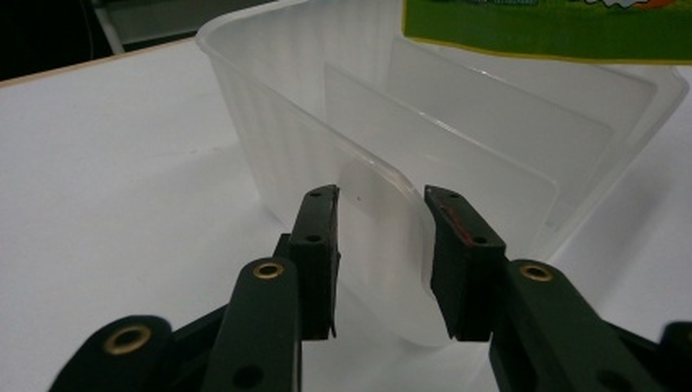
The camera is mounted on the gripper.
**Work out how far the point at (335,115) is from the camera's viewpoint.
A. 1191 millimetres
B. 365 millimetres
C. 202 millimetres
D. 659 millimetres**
C

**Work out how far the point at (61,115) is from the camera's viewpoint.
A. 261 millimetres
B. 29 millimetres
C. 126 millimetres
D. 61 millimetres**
A

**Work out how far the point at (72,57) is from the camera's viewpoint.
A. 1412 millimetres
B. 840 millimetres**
A

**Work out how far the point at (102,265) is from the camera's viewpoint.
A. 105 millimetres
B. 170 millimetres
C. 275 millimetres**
B

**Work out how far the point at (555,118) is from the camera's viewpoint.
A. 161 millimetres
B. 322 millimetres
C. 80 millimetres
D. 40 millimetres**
A

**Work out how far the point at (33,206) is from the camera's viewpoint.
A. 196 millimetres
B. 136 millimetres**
A

